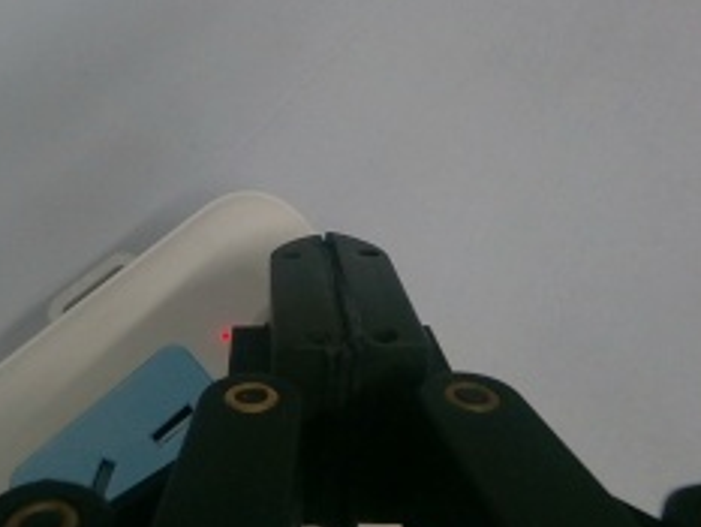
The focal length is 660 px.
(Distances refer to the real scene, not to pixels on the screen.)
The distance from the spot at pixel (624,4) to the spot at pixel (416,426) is 6.2 in.
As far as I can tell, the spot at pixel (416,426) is 3.0 in from the camera.
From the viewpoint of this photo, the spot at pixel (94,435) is 3.8 in away.
